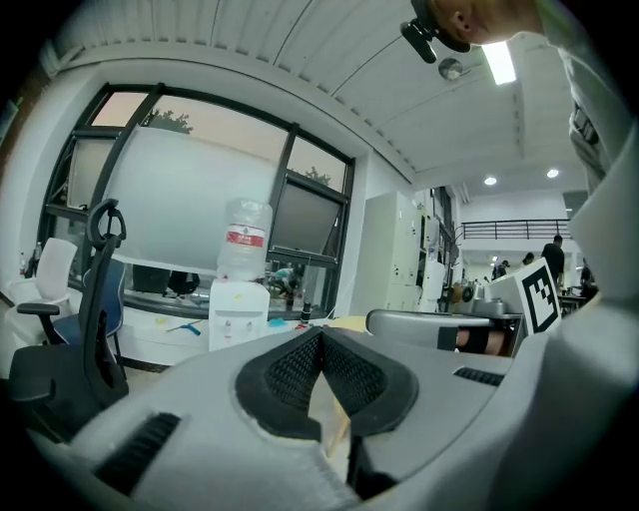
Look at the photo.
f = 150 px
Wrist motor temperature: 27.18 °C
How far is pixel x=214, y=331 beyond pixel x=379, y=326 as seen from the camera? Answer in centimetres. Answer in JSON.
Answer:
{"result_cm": 50}
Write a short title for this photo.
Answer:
Gripper's view of a bright workspace
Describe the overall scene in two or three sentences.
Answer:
A fisheye view looks past a gripper with dark, textured fingers into a bright indoor workspace. A water cooler stands in front of large dark-framed windows, with office chairs to the left and tall pale lockers to the right. One person is partly visible at the top right, and others are in the background.
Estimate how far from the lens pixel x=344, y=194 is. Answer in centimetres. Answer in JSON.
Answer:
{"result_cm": 186}
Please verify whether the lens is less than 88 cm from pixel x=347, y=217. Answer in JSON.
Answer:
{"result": false}
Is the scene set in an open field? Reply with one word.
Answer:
No
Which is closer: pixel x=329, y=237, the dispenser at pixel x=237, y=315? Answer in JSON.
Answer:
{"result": "dispenser at pixel x=237, y=315"}
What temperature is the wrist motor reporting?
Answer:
The wrist motor is reporting 27.18 °C.
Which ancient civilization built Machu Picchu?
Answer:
The Inca
